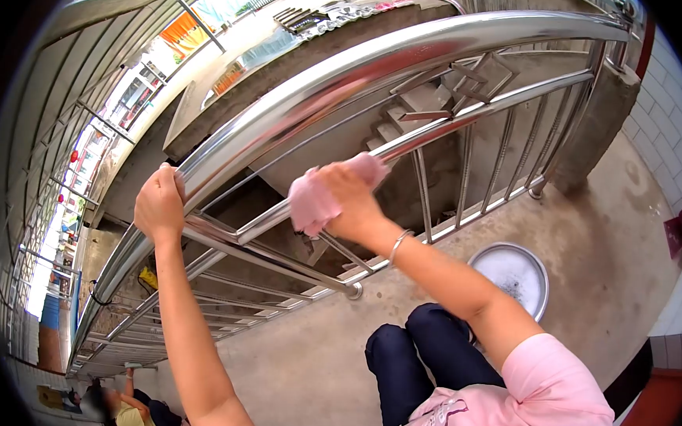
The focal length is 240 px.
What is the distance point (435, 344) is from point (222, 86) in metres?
7.857

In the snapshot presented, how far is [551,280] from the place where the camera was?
74.0 cm

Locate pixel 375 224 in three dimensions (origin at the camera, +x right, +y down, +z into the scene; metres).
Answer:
(0.051, 0.017, 0.360)

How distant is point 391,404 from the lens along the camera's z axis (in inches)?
17.36

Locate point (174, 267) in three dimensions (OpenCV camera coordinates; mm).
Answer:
(-199, 59, 233)

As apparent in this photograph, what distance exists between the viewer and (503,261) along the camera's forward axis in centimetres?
78.7

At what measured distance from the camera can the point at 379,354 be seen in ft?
1.637

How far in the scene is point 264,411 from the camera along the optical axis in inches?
36.32

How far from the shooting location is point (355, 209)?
1.191 ft

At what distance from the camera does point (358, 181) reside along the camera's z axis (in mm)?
371

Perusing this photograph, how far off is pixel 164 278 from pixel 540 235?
49.07 inches

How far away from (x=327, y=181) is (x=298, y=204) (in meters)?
0.057

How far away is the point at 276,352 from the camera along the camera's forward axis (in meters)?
1.056

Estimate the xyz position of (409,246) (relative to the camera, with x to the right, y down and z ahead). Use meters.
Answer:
(0.096, 0.046, 0.328)

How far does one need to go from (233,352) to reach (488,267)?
142.4 cm

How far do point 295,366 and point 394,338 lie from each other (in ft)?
2.399

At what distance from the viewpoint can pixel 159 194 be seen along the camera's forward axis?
0.783 feet
